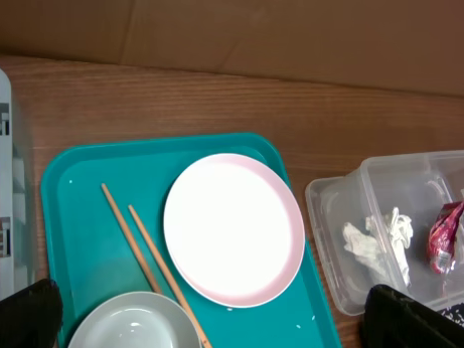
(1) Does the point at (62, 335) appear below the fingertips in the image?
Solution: yes
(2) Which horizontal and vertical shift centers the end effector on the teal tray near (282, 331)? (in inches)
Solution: right by 3.2 inches and down by 10.3 inches
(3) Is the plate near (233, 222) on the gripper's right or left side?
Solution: right
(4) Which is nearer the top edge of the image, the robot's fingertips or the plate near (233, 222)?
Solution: the plate near (233, 222)
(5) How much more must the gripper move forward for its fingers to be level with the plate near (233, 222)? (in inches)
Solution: 10.8 inches
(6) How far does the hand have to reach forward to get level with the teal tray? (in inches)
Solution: 7.9 inches
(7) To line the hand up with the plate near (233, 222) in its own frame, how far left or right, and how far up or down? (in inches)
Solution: right by 0.9 inches and down by 6.1 inches
